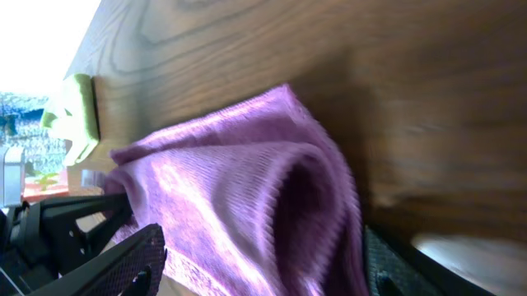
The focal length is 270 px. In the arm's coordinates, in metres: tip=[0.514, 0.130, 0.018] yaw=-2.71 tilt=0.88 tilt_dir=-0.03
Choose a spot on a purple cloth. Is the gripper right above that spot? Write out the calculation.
Purple cloth: pixel (235, 177)
Going straight down, the gripper lands at: (260, 244)
Error right in the image ~ -0.022 m
Error up in the image ~ 0.020 m
Image right, in the arm's axes = (cos(yaw), sin(yaw)) = (cos(-2.71), sin(-2.71)) = (-0.908, -0.418)
Image up, in the arm's axes = (-sin(yaw), cos(yaw)) = (0.418, -0.908)
Move = error right * image right + error up * image up = -0.022 * (-0.908, -0.418) + 0.020 * (0.418, -0.908) = (0.028, -0.009) m
New position = tip + move = (0.514, 0.130) + (0.028, -0.009) = (0.542, 0.121) m
Length of the move = sqrt(0.028**2 + (-0.009)**2) = 0.029 m
Lined up (within 0.02 m)? 0.029 >= 0.02, so no
